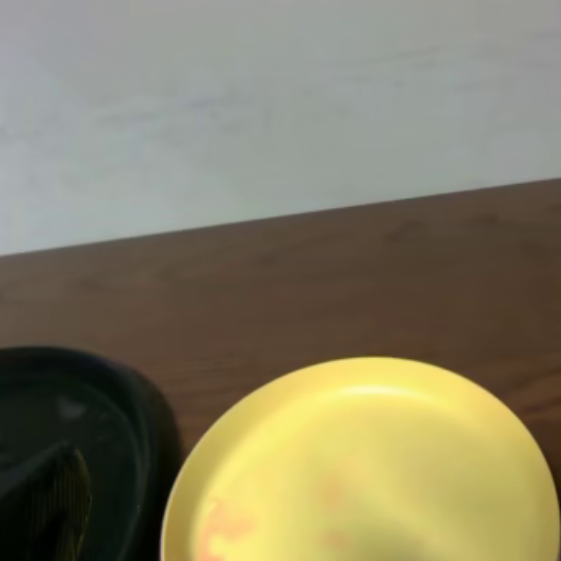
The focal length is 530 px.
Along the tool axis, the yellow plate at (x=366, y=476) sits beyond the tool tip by 5.8 in.
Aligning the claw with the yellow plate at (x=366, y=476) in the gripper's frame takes 0.6 in right and 5.7 in down.
